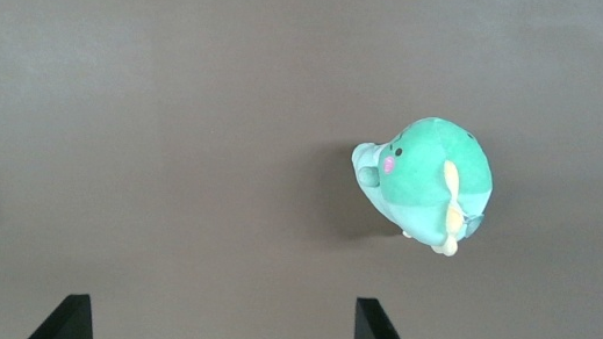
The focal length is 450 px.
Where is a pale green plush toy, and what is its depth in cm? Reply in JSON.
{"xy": [429, 178], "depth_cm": 40.8}
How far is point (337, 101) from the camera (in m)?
0.582
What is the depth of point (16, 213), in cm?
61.9
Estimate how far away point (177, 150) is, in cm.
59.9
